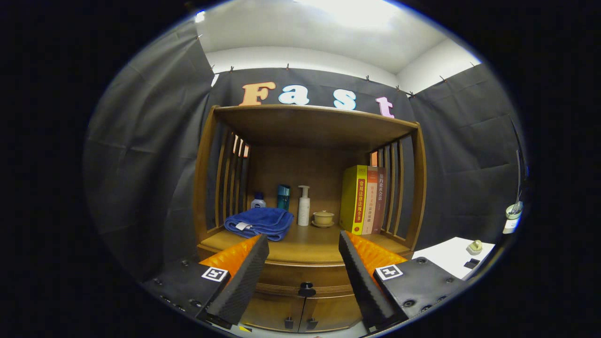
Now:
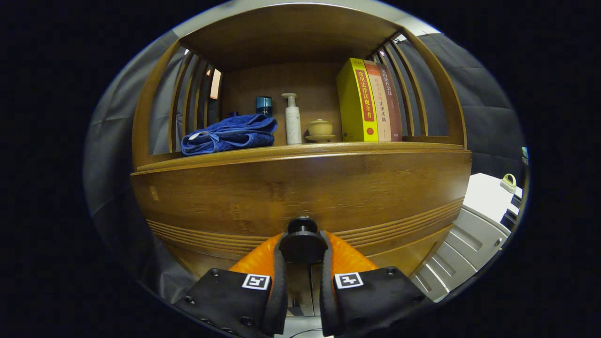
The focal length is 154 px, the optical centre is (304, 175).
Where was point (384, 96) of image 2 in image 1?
[374, 201]
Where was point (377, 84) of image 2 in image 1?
[372, 192]
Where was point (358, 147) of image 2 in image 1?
[336, 267]
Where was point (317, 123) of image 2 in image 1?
[321, 216]
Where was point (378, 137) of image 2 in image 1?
[362, 232]
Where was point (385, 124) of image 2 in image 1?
[369, 223]
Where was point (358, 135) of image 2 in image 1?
[348, 228]
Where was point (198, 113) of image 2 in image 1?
[232, 193]
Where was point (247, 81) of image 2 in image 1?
[271, 163]
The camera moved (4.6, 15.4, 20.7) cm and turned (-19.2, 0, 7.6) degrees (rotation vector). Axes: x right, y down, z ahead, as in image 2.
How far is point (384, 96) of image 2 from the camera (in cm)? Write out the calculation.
Same point in image 1: (374, 201)
Lens distortion: too large to triangulate
Depth ≈ 33.8 cm
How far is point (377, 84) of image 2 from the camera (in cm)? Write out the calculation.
Same point in image 1: (372, 192)
Lens distortion: too large to triangulate
Depth ≈ 32.9 cm
